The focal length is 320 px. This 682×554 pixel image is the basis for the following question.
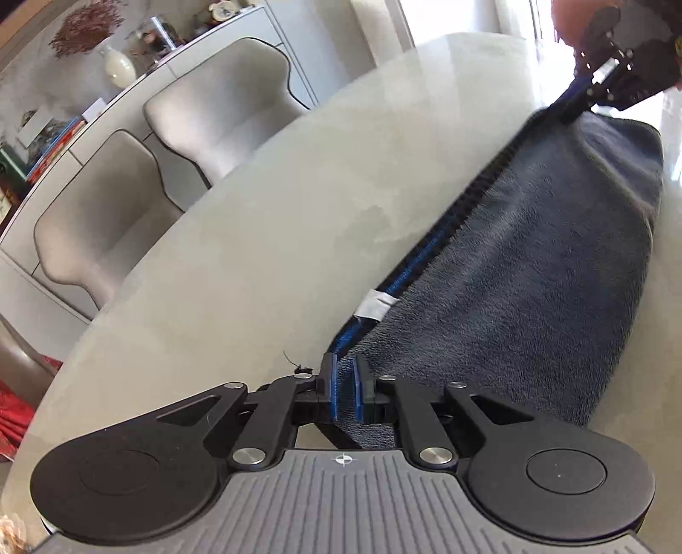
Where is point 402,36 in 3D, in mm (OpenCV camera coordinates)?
(230, -979, 953)

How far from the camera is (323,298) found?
0.236 metres

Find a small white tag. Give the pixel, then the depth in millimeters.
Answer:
(374, 304), 202 millimeters

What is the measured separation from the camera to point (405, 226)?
0.246 m

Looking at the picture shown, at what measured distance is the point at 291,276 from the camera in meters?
0.257

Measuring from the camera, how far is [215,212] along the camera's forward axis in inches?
13.94

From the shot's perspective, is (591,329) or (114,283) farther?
(114,283)

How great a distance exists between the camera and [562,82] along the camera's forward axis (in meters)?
0.293

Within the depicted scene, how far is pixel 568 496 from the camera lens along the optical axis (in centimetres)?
3.9

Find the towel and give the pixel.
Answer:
(532, 290)

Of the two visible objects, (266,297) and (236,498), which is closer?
(236,498)

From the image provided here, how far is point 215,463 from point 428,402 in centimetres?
5.9

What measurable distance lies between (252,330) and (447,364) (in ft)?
0.497

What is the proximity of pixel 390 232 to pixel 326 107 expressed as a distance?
0.933ft

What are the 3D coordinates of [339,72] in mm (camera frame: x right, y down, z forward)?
(-21, -880, 1099)

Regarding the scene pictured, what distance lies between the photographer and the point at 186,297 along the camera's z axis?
0.953 ft

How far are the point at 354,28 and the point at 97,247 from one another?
4.113 feet

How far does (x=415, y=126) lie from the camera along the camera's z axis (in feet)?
1.042

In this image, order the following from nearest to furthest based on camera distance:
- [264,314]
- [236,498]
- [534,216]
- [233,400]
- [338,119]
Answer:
[236,498], [233,400], [534,216], [264,314], [338,119]
